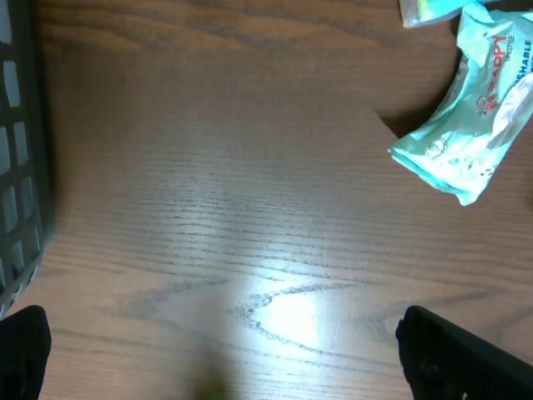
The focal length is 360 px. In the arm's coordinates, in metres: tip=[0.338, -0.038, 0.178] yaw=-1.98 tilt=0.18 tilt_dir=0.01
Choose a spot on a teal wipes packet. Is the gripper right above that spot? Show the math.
Teal wipes packet: pixel (515, 45)
Where the gripper would land: (237, 172)
Gap right in the image ≈ 0.152 m
Gap up in the image ≈ 0.086 m
Image right, in the arm's axes = (cos(yaw), sin(yaw)) = (cos(-1.98), sin(-1.98)) = (-0.398, -0.917)
Image up, in the arm's axes = (-sin(yaw), cos(yaw)) = (0.917, -0.398)
Move = gap right * image right + gap up * image up = 0.152 * (-0.398, -0.917) + 0.086 * (0.917, -0.398) = (0.018, -0.174) m
Goal = tip + move = (0.338, -0.038) + (0.018, -0.174) = (0.356, -0.212) m
Length of the move = sqrt(0.018^2 + (-0.174)^2) = 0.175 m
Lined up (within 0.02 m)? 0.175 >= 0.02, so no
